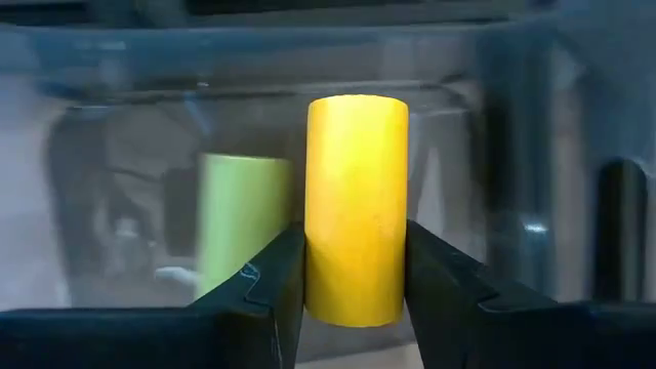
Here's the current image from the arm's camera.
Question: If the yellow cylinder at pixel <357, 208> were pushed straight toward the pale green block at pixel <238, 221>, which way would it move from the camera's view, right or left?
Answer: left

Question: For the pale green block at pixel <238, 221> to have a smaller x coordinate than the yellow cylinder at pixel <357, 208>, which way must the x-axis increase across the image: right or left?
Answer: right

